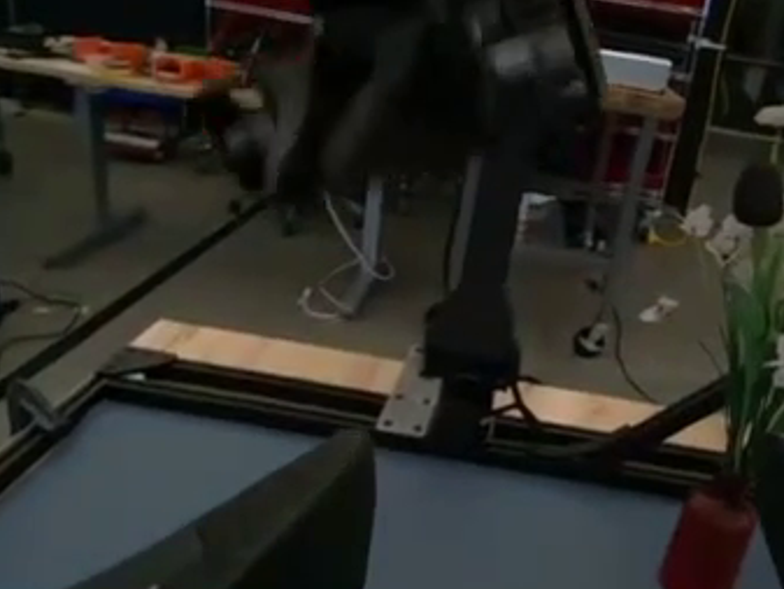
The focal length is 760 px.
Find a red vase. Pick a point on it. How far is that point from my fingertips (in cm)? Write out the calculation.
Where the fingertips would meet: pixel (575, 469), depth ≈ 11.0 cm
Red vase: pixel (715, 524), depth ≈ 59.4 cm
Ahead = object depth - fingertip depth = 59.4 - 11.0 = 48.4 cm
Right of the fingertips ≈ 15.6 cm
Down from the fingertips ≈ 12.9 cm
Total distance = √(ahead² + right² + down²) = √(48.4² + 15.6² + 12.9²) = 52.5 cm
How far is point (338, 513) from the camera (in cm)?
8.8
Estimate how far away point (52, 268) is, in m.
2.853
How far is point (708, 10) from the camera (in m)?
4.011
